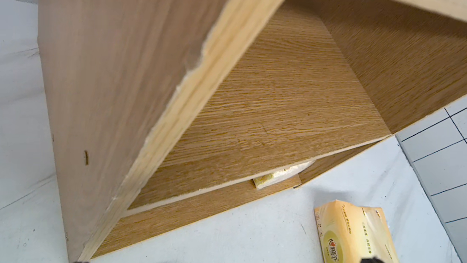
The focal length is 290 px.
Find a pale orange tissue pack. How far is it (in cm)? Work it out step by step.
Position in the image: (353, 229)
Opposite edges: (323, 258), (393, 245)
Size in the image = √((393 − 323)² + (258 − 245)²) = 71 px
Physical size ≈ 10.3 cm
Distance = focal length × physical size / size in the image = 290 × 10.3 / 71 = 42.1 cm
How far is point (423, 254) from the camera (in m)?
0.524
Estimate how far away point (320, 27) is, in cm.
36.4
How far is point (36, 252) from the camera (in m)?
0.257
